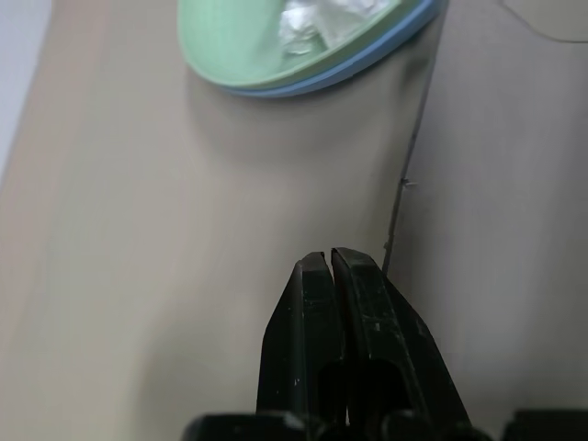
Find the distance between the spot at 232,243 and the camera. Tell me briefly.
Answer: Around 192 mm.
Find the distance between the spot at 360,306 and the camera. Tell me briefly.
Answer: Around 70 mm.
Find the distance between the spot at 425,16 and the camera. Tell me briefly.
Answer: Around 134 mm.
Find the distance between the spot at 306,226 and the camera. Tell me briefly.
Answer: Around 166 mm.
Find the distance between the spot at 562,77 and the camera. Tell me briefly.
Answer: Around 116 mm.
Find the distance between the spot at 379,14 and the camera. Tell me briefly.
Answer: Around 121 mm.
